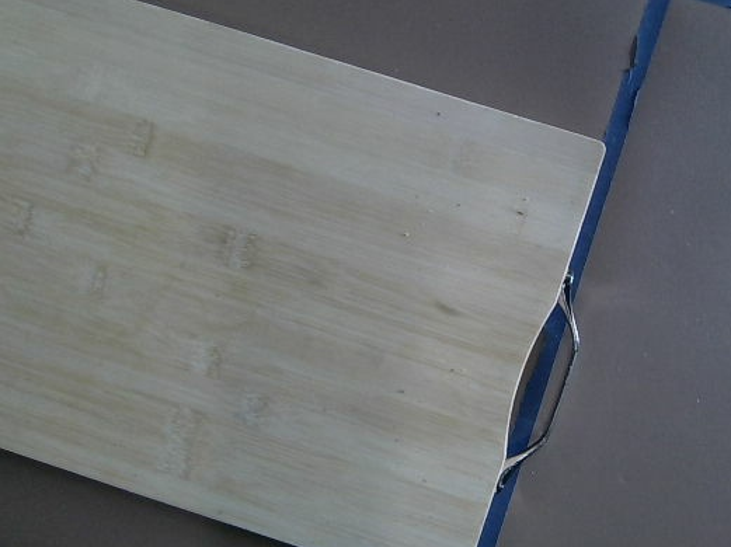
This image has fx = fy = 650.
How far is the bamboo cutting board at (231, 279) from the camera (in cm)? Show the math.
True size ≈ 24.0 cm
Edges: (163, 500), (303, 51)
Size in pixels = √((303 - 163)² + (500 - 51)²) = 470 px
Depth = focal length × true size / size in pixels = 650 × 24.0 / 470 = 33.2 cm
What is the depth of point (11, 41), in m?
0.324
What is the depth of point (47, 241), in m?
0.330
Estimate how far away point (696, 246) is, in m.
0.324
